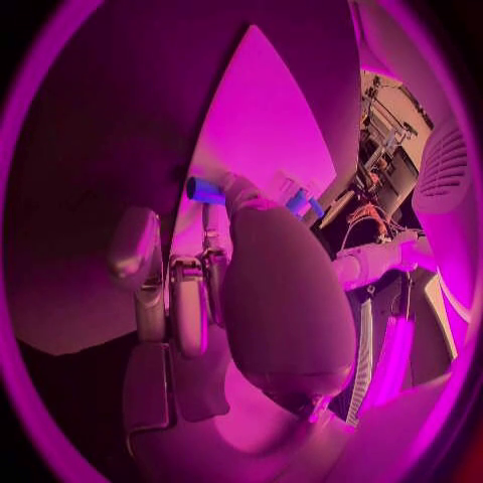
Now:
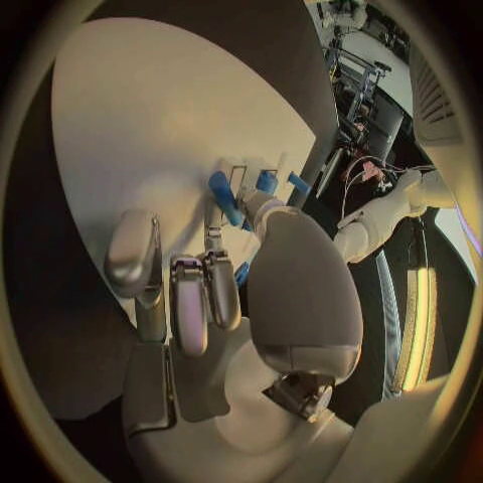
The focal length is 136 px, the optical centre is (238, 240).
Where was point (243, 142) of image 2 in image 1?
[294, 162]
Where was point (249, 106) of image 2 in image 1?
[306, 141]
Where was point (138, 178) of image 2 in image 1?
[241, 155]
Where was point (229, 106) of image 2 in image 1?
[297, 137]
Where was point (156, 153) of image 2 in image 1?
[256, 146]
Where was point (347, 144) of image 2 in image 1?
[359, 189]
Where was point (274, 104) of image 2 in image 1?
[319, 144]
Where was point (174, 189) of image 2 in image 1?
[252, 174]
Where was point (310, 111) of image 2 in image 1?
[338, 154]
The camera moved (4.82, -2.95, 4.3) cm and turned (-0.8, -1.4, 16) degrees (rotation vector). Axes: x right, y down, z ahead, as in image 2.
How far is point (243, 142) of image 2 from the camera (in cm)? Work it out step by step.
Match in image 1: (294, 162)
Lens distortion: too large to triangulate
Estimated depth ≈ 11.4 cm
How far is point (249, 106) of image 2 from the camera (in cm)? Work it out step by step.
Match in image 1: (306, 141)
Lens distortion: too large to triangulate
Estimated depth ≈ 9.4 cm
